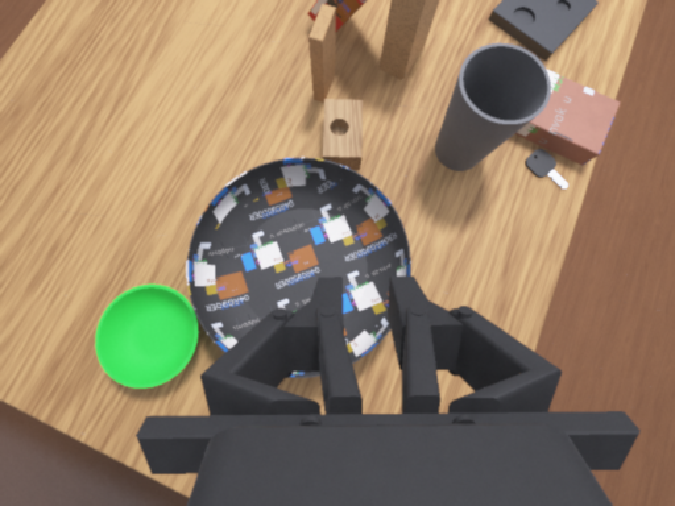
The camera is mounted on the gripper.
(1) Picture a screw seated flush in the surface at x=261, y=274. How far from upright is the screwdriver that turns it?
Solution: 0 deg.
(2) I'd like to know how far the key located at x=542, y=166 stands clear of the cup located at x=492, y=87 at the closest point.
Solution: 4.6cm.
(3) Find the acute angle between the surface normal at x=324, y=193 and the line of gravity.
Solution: 38 deg.
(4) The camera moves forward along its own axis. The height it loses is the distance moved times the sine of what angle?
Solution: 78 deg.
